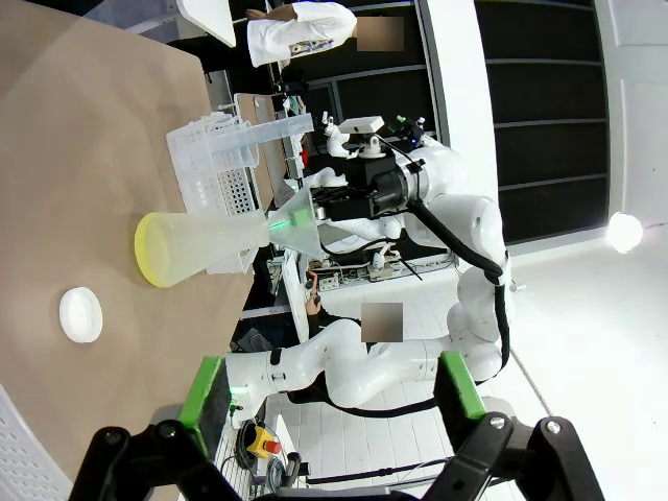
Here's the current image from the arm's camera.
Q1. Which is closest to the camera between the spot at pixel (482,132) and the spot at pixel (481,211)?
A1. The spot at pixel (481,211)

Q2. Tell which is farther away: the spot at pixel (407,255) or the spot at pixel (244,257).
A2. The spot at pixel (407,255)

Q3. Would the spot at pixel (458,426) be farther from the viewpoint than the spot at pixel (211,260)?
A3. No

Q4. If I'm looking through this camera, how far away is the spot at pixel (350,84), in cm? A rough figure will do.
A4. ~419 cm

